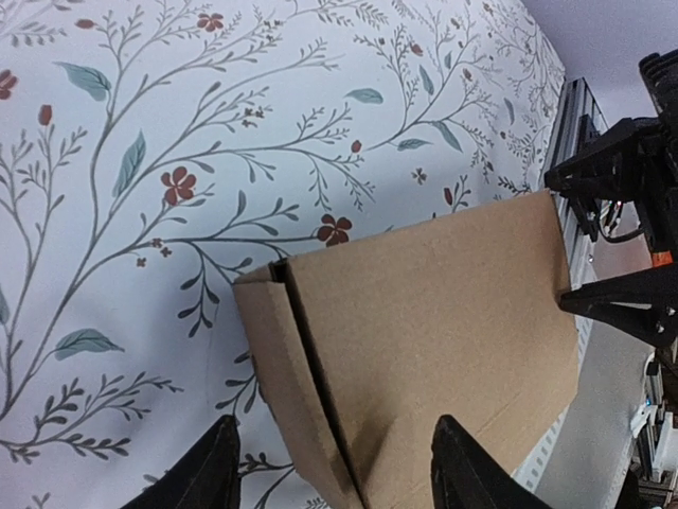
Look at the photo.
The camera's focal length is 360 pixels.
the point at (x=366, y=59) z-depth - 19.6 centimeters
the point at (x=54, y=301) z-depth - 10.3 centimeters
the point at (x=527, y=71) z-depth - 32.4 centimeters
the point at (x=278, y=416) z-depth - 13.1 centimeters
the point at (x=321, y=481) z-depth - 11.0 centimeters
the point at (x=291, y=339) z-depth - 9.6 centimeters
